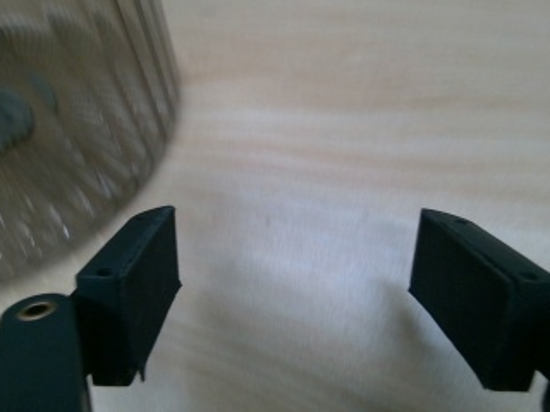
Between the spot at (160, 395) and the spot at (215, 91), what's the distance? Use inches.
4.7 inches

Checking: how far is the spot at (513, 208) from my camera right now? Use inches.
4.9 inches

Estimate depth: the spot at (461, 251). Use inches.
3.0 inches

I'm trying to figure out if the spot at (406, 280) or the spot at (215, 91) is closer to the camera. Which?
The spot at (406, 280)

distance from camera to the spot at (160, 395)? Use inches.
4.0 inches

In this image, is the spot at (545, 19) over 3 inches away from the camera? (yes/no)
Yes

